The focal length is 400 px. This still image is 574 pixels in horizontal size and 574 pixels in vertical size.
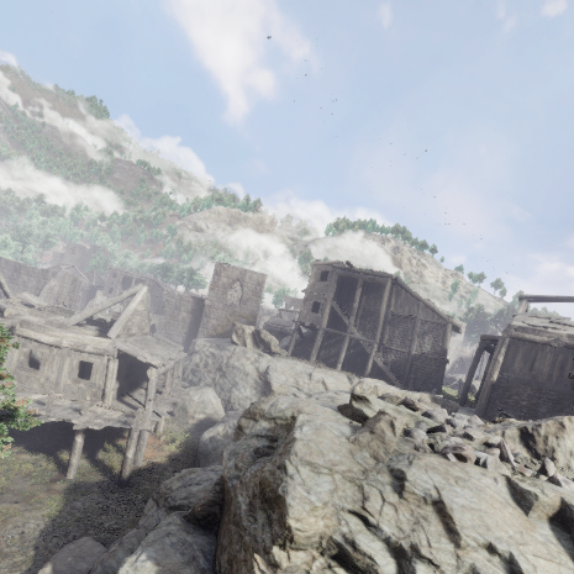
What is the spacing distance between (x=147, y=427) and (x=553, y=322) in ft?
75.0

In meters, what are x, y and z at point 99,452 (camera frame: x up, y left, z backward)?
(-8.04, 9.01, -18.15)

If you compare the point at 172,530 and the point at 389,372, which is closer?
the point at 172,530

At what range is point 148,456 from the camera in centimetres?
1966

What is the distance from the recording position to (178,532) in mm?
8535

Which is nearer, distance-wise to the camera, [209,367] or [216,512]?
[216,512]

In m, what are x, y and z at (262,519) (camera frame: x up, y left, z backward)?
(-4.21, 0.45, -6.74)

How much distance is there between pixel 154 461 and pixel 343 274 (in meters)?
20.9

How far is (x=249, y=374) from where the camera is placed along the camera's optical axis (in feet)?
93.3

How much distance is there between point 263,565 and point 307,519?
104 cm

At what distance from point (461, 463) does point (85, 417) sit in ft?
48.8

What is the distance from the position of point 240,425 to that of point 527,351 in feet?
64.0

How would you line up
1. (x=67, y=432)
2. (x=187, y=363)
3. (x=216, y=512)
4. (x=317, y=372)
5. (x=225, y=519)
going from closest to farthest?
(x=225, y=519) < (x=216, y=512) < (x=67, y=432) < (x=317, y=372) < (x=187, y=363)

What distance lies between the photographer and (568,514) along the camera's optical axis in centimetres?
668

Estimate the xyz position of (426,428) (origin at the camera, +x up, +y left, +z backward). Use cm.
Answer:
(-372, -359, -992)

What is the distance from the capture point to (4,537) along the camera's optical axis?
11.5 m

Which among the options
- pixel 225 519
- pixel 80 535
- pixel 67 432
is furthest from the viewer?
pixel 67 432

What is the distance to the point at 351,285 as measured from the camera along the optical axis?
117 feet

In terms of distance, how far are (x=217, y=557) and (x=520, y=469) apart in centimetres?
668

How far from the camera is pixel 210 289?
150 feet

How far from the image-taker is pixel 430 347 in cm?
3182

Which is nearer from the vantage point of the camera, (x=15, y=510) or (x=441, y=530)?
(x=441, y=530)

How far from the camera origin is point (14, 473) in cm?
1517
